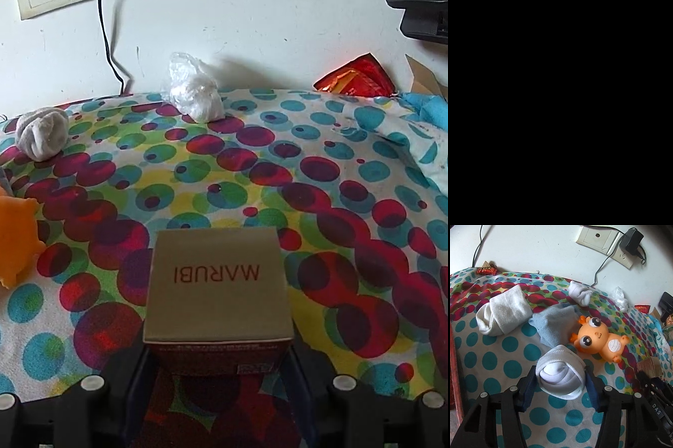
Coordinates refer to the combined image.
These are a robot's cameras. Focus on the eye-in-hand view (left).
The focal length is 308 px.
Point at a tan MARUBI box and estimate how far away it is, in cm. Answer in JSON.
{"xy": [217, 288], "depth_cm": 9.4}
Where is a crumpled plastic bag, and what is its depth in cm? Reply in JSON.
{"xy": [194, 91], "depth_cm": 22.7}
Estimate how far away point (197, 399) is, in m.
0.11
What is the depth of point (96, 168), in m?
0.21
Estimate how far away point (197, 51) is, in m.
0.27
